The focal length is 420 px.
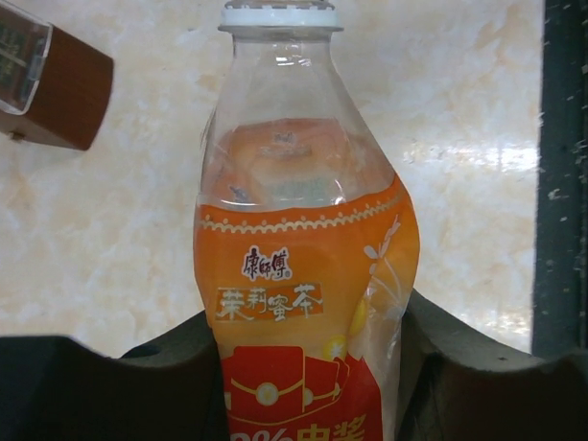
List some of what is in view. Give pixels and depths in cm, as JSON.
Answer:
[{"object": "orange bottle", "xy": [302, 229], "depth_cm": 8.5}]

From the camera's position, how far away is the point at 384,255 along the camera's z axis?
0.09m

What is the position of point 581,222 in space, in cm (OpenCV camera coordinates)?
(21.3, 0.2, 29.0)

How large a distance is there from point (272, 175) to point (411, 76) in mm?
285

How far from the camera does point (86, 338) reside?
1.190 ft

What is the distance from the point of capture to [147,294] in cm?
35.6

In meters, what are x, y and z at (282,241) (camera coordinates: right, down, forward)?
(-0.002, 0.004, 0.084)

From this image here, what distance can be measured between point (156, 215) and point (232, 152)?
29.3cm

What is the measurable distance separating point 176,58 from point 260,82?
1.079ft

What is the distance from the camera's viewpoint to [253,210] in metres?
0.09

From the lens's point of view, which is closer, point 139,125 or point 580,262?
point 580,262

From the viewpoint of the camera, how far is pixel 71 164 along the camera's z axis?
394mm

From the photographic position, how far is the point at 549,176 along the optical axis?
30.5 centimetres

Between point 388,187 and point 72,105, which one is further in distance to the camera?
point 72,105

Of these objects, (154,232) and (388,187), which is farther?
(154,232)

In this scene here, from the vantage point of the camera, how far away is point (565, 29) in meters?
0.32

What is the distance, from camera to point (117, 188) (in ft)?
1.24
